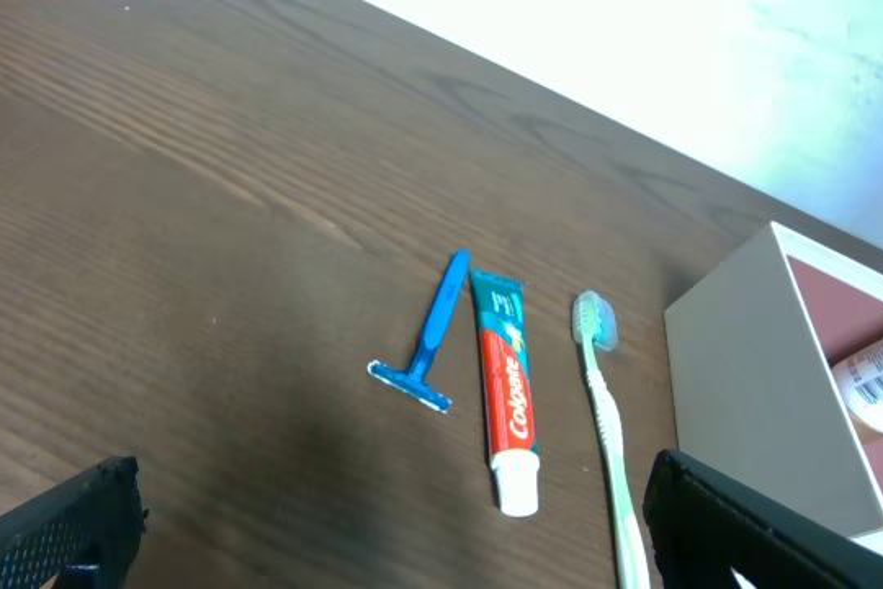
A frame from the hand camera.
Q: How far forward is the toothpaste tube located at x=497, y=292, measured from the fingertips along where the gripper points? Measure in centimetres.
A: 21.4 cm forward.
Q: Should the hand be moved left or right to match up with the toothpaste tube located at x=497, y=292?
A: Right, judging by the image.
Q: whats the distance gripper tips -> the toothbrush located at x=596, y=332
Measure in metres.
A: About 0.264 m.
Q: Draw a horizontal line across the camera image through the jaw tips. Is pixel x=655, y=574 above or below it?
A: In the camera image, pixel x=655, y=574 is below the jaw tips.
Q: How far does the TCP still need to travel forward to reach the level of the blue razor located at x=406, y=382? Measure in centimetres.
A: About 14.5 cm.
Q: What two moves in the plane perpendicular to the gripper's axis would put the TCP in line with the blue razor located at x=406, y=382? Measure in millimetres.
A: The alignment correction needed for the blue razor located at x=406, y=382 in gripper coordinates is 12 mm to the right and 81 mm down.
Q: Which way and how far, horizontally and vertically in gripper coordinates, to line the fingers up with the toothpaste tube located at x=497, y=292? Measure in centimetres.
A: It's 6.8 cm to the right and 6.5 cm down.
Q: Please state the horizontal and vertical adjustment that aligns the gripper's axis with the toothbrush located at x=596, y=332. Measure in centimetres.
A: In the end effector's frame, pointing the fingers straight at the toothbrush located at x=596, y=332 calls for a shift of 13.0 cm to the right and 9.1 cm down.
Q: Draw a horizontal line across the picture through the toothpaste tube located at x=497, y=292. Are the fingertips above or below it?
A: The fingertips appear below the toothpaste tube located at x=497, y=292 in the picture.
